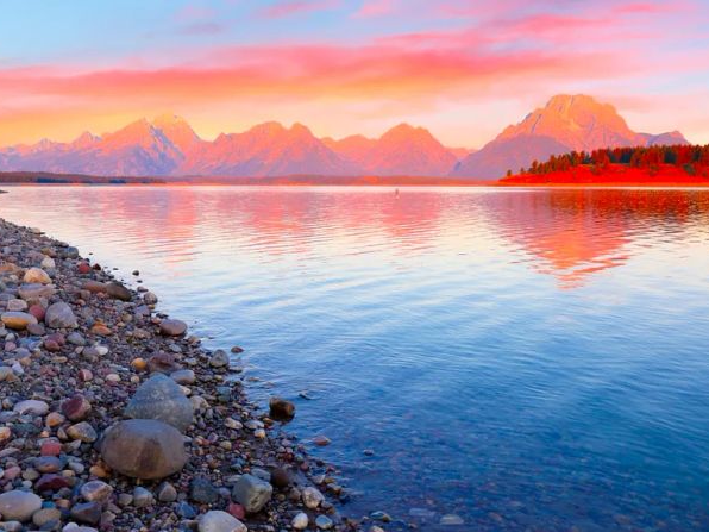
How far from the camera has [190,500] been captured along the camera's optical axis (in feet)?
30.6

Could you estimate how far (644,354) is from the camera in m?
18.1

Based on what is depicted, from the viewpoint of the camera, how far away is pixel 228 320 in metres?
22.3

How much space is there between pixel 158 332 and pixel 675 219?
7164 centimetres

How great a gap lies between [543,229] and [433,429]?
51353 mm

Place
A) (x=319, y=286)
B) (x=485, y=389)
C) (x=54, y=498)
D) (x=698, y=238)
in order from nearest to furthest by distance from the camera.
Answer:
(x=54, y=498) → (x=485, y=389) → (x=319, y=286) → (x=698, y=238)

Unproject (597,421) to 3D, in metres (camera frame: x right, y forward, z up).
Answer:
(5.32, 13.30, -3.41)

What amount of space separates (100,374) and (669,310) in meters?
21.2

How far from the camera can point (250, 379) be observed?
15.9 m

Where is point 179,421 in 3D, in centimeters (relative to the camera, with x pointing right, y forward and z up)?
(-333, 1136, -296)

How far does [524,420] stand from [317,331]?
9089mm

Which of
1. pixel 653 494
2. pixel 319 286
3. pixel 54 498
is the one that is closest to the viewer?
pixel 54 498

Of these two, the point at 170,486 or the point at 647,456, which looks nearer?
the point at 170,486

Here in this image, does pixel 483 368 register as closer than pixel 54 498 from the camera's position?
No

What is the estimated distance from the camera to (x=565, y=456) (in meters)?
11.8

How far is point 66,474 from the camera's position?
29.7ft

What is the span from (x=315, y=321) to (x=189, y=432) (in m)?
10.9

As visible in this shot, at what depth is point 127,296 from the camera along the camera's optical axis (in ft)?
74.2

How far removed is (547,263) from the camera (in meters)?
36.9

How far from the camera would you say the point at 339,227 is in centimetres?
6351

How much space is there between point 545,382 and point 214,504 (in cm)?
964

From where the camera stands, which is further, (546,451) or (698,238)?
(698,238)

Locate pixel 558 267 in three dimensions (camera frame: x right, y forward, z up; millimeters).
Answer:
(11872, 35305, -72)
